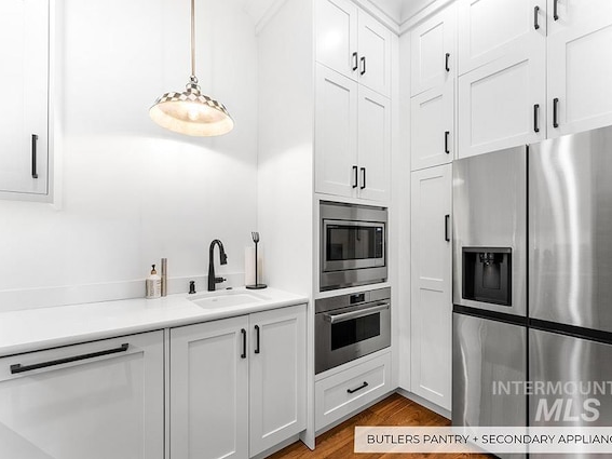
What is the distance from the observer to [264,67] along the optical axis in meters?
2.35

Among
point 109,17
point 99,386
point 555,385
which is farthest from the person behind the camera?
point 109,17

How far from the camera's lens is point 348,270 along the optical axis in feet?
6.84

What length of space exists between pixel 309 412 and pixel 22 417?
54.6 inches

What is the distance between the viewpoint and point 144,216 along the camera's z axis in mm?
1917

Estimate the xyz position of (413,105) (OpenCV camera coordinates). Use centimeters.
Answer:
(84, -96, 232)

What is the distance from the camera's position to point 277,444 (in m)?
1.82

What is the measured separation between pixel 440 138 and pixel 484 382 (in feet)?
5.20

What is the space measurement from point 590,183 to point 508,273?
575 millimetres

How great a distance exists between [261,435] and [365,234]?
1416 mm

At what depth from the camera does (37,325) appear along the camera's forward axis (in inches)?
50.1

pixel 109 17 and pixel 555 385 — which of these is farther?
pixel 109 17

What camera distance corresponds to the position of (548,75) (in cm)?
162

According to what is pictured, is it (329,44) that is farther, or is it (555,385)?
(329,44)

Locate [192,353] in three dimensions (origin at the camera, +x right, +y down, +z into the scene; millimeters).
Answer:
(-547, 598, 1443)

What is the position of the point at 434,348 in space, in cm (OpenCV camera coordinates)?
(92, 85, 214)

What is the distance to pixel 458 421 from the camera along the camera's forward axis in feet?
6.13

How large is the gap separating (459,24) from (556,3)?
1.85ft

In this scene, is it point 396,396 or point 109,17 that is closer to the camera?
point 109,17

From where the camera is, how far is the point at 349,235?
2.11m

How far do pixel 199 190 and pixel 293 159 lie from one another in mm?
707

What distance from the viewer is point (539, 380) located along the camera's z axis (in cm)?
153

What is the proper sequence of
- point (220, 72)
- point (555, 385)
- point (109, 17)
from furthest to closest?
point (220, 72) → point (109, 17) → point (555, 385)
